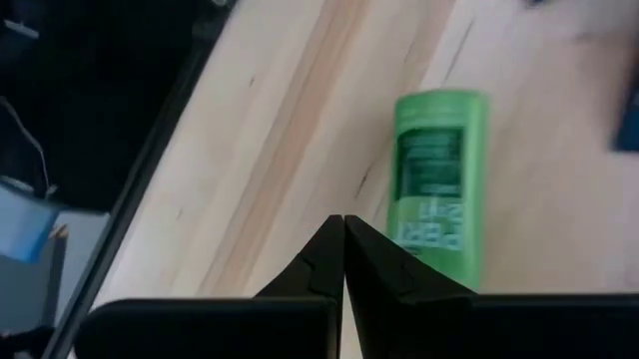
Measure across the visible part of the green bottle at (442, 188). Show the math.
Real size ≈ 3.5 cm
Edge pixels: (392, 186), (483, 190)
Size in pixels = √((483 − 392)² + (190 − 186)²) = 91 px
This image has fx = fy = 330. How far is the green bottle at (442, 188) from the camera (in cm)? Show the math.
Depth = focal length × real size ÷ size in pixels = 330 × 3.5 ÷ 91 = 12.7 cm
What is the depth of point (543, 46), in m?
0.147
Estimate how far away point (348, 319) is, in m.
0.151
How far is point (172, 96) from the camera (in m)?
0.224
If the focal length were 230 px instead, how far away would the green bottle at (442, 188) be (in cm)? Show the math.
Depth = focal length × real size ÷ size in pixels = 230 × 3.5 ÷ 91 = 8.8 cm
